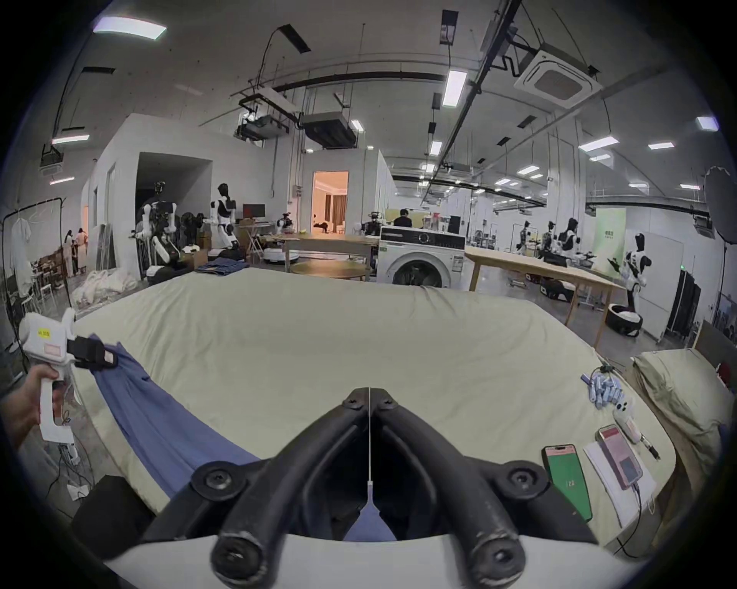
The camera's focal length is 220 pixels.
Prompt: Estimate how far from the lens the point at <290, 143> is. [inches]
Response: 196.8

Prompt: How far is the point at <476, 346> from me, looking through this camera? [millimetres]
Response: 545

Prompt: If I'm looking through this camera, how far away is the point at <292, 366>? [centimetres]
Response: 42.8

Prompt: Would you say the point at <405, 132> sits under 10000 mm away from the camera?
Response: Yep.

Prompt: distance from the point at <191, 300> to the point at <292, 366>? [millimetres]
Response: 591

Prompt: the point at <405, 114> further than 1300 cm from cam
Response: Nope.

